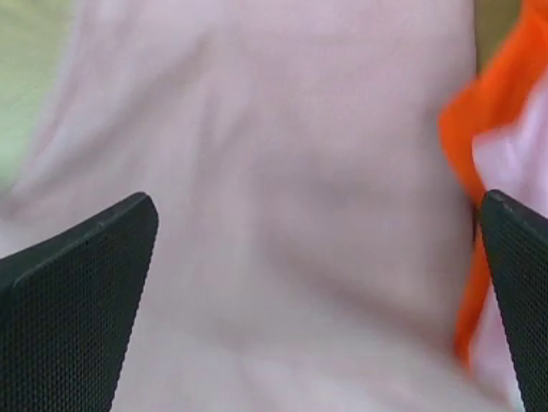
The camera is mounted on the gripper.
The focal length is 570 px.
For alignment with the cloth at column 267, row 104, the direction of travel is left.
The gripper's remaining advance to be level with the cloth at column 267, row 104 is 0.071 meters.
